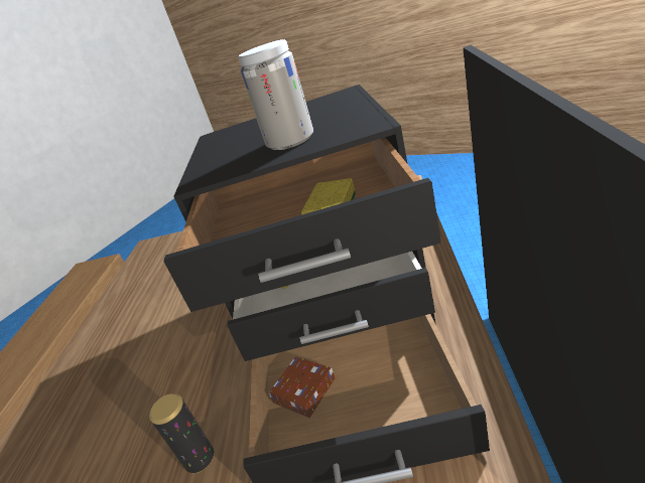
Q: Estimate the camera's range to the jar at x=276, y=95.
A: I'd say 24.8 inches.
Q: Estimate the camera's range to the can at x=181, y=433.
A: I'd say 24.9 inches.
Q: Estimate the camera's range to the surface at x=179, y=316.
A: I'd say 41.4 inches.
